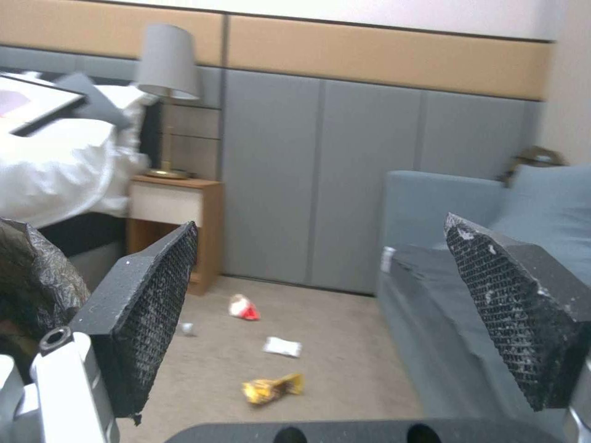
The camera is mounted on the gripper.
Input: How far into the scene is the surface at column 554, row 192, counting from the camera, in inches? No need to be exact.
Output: Around 40in.
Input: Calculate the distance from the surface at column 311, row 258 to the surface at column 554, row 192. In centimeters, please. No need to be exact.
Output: Looks like 107cm.
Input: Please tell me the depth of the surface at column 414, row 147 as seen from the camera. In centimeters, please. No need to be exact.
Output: 160cm from the camera.
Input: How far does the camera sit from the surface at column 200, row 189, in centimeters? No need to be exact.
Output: I'd estimate 137cm.
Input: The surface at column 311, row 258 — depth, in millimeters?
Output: The depth is 1681mm.
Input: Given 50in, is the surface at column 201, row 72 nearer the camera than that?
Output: nope
